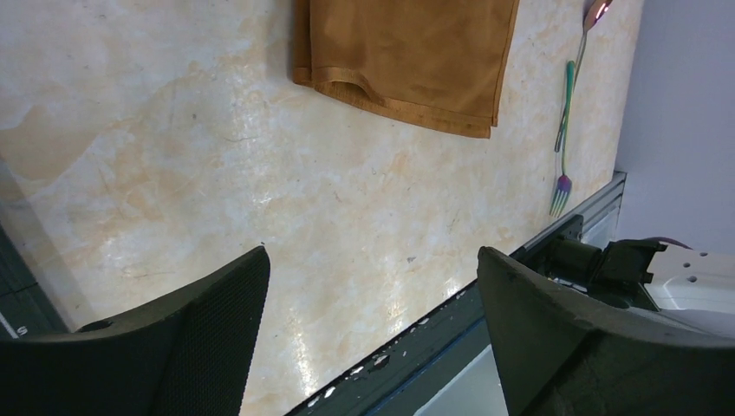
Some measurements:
- TCP to the cloth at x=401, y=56 along tool axis: 8 inches
